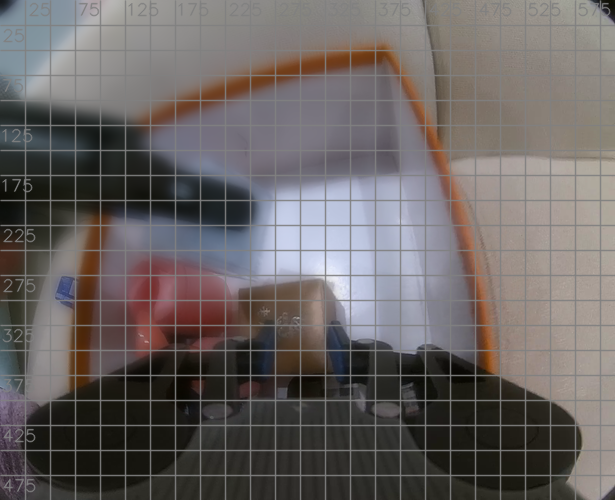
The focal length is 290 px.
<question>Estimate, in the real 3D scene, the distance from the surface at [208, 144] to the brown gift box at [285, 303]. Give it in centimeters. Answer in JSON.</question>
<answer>{"result_cm": 15.4}</answer>
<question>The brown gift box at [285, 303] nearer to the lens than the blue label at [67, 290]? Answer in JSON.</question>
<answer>{"result": true}</answer>
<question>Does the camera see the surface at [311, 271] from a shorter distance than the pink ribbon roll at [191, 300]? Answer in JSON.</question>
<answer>{"result": false}</answer>
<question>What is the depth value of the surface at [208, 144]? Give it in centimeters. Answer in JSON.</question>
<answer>{"result_cm": 20.7}</answer>
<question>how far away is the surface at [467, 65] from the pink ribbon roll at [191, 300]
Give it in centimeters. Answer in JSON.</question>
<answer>{"result_cm": 29.7}</answer>
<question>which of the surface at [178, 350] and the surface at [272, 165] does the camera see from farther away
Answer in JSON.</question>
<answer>{"result": "surface at [272, 165]"}</answer>
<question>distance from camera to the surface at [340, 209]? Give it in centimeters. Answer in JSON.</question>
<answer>{"result_cm": 23.2}</answer>
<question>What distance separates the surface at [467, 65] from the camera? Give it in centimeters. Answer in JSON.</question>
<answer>{"result_cm": 18.3}</answer>
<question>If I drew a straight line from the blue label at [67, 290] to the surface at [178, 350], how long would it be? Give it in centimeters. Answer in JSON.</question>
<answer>{"result_cm": 37.4}</answer>
